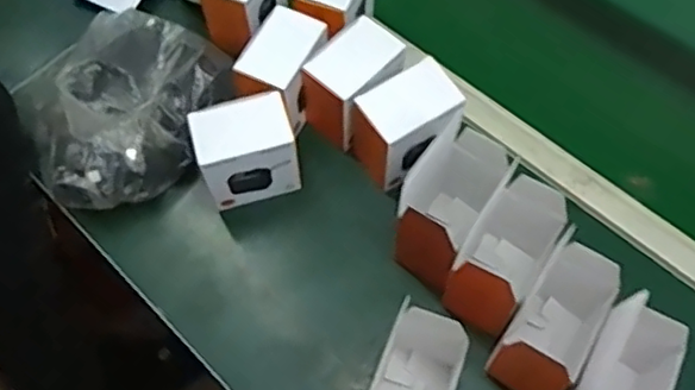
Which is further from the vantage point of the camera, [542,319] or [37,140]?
[37,140]

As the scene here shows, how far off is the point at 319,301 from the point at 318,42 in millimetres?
277

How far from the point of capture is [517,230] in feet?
2.416

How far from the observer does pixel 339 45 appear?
2.437 ft

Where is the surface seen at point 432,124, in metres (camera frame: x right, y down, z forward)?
(0.082, -0.070, 0.690)

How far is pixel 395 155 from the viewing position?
69.5cm

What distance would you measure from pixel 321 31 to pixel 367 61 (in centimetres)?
6.0

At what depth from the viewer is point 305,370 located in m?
0.740

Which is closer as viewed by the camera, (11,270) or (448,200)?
(448,200)

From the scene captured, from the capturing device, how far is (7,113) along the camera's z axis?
813 millimetres

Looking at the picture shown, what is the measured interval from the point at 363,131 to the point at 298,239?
0.457ft

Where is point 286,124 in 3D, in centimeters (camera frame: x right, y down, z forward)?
(-6.1, -7.0, 68.8)

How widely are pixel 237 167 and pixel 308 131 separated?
13.3 cm

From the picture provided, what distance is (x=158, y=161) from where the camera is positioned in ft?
2.503

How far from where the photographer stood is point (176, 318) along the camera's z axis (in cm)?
74.3

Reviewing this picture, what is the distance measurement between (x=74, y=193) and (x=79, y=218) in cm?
2.8

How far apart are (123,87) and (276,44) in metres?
0.202

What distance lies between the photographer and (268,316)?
756 mm

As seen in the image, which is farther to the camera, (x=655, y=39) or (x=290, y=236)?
(x=655, y=39)

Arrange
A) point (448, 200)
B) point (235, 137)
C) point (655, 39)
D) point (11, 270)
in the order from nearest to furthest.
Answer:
point (235, 137) < point (448, 200) < point (11, 270) < point (655, 39)

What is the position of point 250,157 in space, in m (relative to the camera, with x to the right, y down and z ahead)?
(-0.097, -0.038, 0.691)

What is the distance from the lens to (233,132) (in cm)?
69.3

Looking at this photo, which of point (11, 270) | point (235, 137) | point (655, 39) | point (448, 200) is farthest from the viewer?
point (655, 39)
